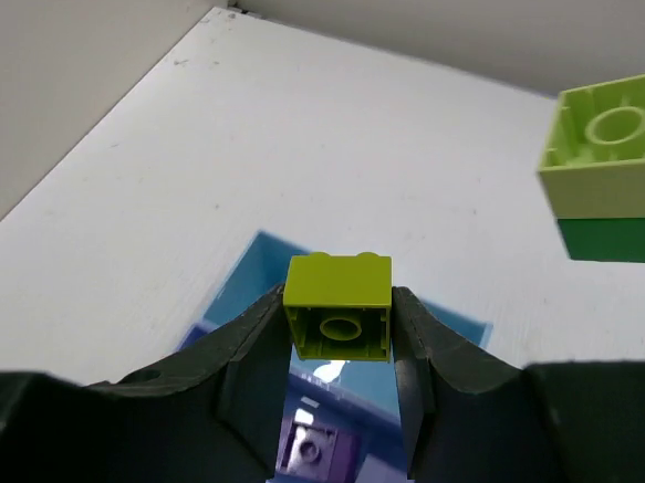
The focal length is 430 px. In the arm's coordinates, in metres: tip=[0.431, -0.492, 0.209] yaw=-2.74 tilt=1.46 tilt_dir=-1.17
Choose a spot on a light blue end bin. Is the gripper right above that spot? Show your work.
Light blue end bin: pixel (246, 274)
Where the gripper would land: (340, 294)
Offset right in the image: about -0.069 m
Offset up in the image: about 0.076 m
Image right, in the arm's axes = (cos(yaw), sin(yaw)) = (cos(-2.74), sin(-2.74)) = (-0.920, -0.391)
Image up, in the arm's axes = (-sin(yaw), cos(yaw)) = (0.391, -0.920)
Move = offset right * image right + offset up * image up = -0.069 * (-0.920, -0.391) + 0.076 * (0.391, -0.920) = (0.093, -0.043) m
Target = tip + move = (0.431, -0.492) + (0.093, -0.043) = (0.524, -0.535) m
Distance to move = sqrt(0.093^2 + (-0.043)^2) = 0.102 m
Lined up (within 0.02 m)? 0.102 >= 0.02, so no
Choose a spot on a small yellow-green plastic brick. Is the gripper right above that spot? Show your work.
Small yellow-green plastic brick: pixel (339, 304)
Where the gripper would land: (340, 294)
Offset right in the image: about 0.000 m
Offset up in the image: about -0.014 m
Image right, in the arm's axes = (cos(yaw), sin(yaw)) = (cos(-2.74), sin(-2.74)) = (-0.920, -0.391)
Image up, in the arm's axes = (-sin(yaw), cos(yaw)) = (0.391, -0.920)
Move = offset right * image right + offset up * image up = 0.000 * (-0.920, -0.391) + (-0.014) * (0.391, -0.920) = (-0.005, 0.013) m
Target = tip + move = (0.431, -0.492) + (-0.005, 0.013) = (0.426, -0.479) m
Distance to move = sqrt((-0.005)^2 + 0.013^2) = 0.014 m
Lined up (within 0.02 m)? 0.014 < 0.02, so yes
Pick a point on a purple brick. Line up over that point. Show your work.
Purple brick: pixel (308, 447)
Where the gripper would land: (340, 294)
Offset right in the image: about -0.024 m
Offset up in the image: about -0.027 m
Image right, in the arm's axes = (cos(yaw), sin(yaw)) = (cos(-2.74), sin(-2.74)) = (-0.920, -0.391)
Image up, in the arm's axes = (-sin(yaw), cos(yaw)) = (0.391, -0.920)
Move = offset right * image right + offset up * image up = -0.024 * (-0.920, -0.391) + (-0.027) * (0.391, -0.920) = (0.012, 0.034) m
Target = tip + move = (0.431, -0.492) + (0.012, 0.034) = (0.443, -0.458) m
Distance to move = sqrt(0.012^2 + 0.034^2) = 0.036 m
Lined up already (within 0.02 m)? 0.036 >= 0.02, so no
